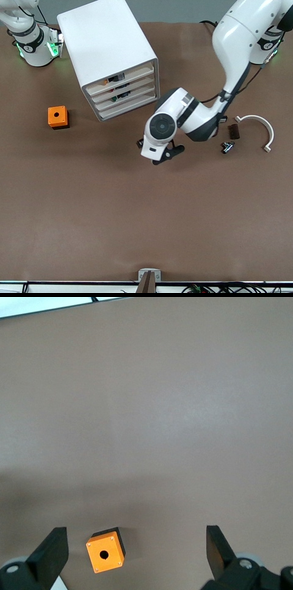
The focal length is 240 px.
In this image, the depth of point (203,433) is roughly 613 mm.
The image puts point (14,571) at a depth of 103 mm.
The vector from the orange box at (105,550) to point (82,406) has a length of 369 mm.
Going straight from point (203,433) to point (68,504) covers 405 mm.
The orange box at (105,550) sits 567 mm from the camera.
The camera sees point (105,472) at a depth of 632 mm.
